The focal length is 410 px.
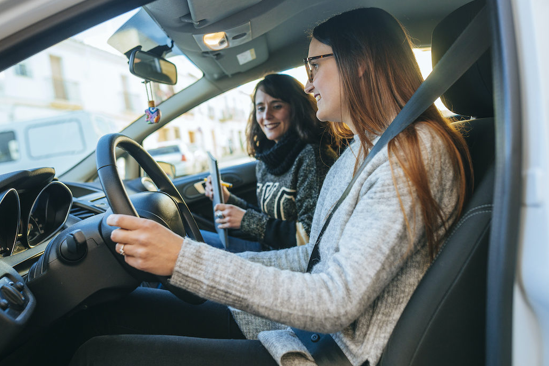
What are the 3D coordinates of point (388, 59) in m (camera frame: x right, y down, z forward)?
(0.30, -0.32, 1.05)

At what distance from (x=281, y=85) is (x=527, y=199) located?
1878mm

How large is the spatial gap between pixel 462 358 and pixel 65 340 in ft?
3.80

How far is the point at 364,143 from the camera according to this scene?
1091 mm

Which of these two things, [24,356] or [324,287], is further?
[24,356]

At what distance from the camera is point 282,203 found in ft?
7.29

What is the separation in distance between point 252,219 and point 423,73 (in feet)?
4.08

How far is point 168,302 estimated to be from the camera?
1289mm

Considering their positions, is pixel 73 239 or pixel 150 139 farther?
pixel 150 139

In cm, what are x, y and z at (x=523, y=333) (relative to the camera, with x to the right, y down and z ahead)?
(40, 24, 65)

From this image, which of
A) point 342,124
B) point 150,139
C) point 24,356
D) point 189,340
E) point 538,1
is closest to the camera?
point 538,1

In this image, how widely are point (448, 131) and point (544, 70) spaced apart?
35 centimetres

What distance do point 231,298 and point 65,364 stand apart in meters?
0.90

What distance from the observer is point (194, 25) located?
5.55 feet

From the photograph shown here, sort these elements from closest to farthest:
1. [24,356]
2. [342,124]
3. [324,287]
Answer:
[324,287], [24,356], [342,124]

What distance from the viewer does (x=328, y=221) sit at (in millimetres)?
1032

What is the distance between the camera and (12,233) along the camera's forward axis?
3.79 ft

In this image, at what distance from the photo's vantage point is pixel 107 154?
1.03 meters

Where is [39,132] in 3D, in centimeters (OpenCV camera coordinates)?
(-318, -69, 547)

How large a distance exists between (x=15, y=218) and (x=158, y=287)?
2.65ft

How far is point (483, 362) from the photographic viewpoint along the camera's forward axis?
0.80 m

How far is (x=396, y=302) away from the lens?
0.85 m

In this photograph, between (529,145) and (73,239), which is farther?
(73,239)
